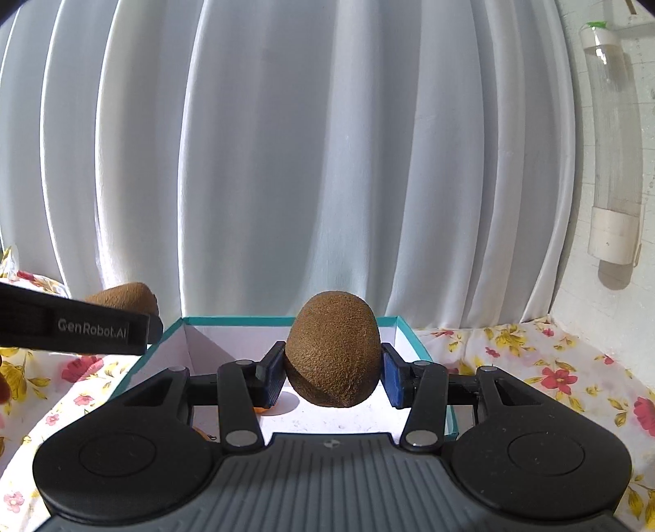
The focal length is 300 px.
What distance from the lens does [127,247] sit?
1.367 ft

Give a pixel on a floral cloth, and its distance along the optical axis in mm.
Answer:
(553, 368), 395 mm

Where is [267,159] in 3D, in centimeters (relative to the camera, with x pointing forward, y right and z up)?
(41.4, -9.2, 16.8)

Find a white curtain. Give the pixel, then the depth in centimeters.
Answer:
(287, 164), 42.3 centimeters

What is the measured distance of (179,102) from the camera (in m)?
0.37

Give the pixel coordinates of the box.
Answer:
(287, 321)

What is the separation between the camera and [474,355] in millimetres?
457

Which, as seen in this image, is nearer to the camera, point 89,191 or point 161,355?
point 161,355

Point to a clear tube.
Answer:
(614,143)

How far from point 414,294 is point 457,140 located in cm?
26.6

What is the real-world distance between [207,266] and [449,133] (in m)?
0.42

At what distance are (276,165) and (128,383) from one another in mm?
343

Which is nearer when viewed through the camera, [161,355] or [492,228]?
[161,355]

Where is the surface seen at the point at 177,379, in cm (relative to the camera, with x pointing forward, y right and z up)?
(7.9, -4.5, -3.1)

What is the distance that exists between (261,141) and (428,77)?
0.900ft

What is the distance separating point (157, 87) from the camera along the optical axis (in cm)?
34.7

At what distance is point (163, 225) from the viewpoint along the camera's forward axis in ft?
1.39

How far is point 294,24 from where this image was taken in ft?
1.13

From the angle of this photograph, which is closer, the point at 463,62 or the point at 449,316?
the point at 463,62

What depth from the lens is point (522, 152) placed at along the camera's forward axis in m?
0.42

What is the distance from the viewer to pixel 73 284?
444mm
